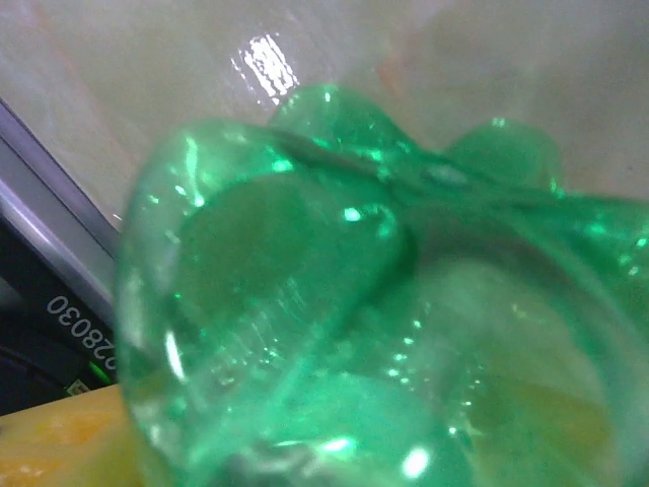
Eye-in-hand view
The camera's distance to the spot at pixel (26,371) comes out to 0.106 m.
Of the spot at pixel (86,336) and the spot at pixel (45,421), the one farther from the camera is the spot at pixel (86,336).
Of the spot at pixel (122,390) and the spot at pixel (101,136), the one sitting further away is the spot at pixel (101,136).
